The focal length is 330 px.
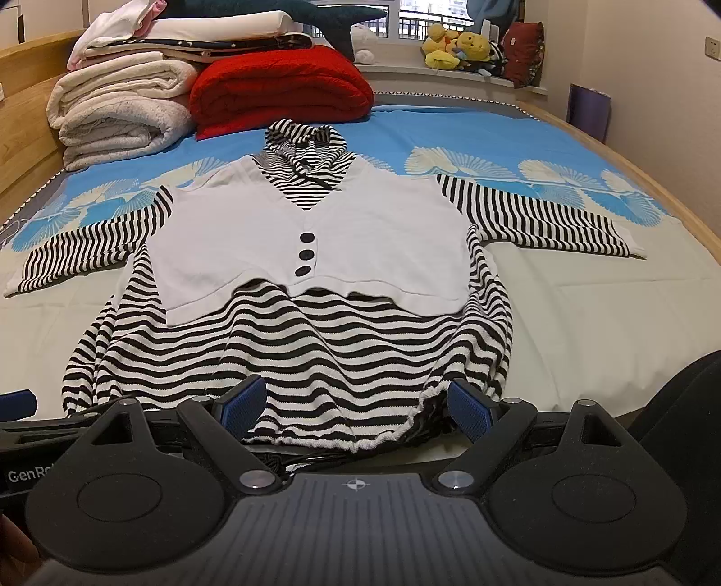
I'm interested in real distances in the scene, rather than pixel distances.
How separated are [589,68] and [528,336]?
1.64m

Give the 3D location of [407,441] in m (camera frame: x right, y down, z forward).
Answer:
(0.040, 0.108, 0.241)

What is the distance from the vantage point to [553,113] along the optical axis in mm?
1305

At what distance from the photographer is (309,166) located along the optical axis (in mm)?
656

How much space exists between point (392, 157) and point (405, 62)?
1.02 m

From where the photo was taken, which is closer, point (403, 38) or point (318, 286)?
point (318, 286)

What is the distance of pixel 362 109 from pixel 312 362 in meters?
0.93

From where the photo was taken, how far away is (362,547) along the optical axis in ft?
0.13

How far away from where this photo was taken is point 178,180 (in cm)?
66.3

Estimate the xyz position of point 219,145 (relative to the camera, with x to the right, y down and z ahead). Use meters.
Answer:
(-0.389, -0.444, 0.838)

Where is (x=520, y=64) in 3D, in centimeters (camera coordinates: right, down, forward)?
(81.3, -116.6, 120.8)

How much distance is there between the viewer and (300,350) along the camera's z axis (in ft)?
1.02

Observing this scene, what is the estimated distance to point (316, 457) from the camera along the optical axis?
0.783ft

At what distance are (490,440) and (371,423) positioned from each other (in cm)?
20.2

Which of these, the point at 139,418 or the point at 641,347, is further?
the point at 641,347

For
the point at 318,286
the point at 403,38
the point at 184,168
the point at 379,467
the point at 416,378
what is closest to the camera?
the point at 379,467

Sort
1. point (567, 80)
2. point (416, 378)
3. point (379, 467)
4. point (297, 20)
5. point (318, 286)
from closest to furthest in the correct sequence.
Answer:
point (379, 467) < point (416, 378) < point (318, 286) < point (297, 20) < point (567, 80)

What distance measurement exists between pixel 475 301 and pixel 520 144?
82.1 centimetres

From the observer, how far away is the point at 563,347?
0.33 metres

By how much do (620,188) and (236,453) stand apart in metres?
1.05

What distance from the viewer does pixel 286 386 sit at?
293 mm

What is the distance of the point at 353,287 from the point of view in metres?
0.39

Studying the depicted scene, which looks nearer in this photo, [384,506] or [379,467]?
[384,506]
